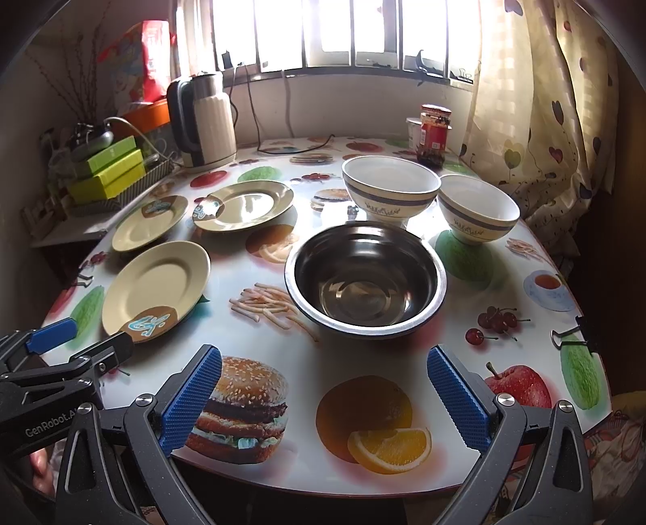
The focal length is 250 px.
**Question:** Please compare point (296, 358) and the red jar at (435, 135) and say which is nearer to the camera.
[A] point (296, 358)
[B] the red jar at (435, 135)
**Answer:** A

**Question:** Determine whether point (266, 82) or the steel bowl at (365, 279) is closer to the camera.
[A] the steel bowl at (365, 279)
[B] point (266, 82)
**Answer:** A

**Question:** What's the depth of point (449, 171) in this frame?
[A] 0.457 metres
[B] 1.962 metres
[C] 0.221 metres
[D] 0.947 metres
**Answer:** A

**Question:** Point (199, 241) — depth?
[A] 0.295 metres
[B] 0.522 metres
**Answer:** A

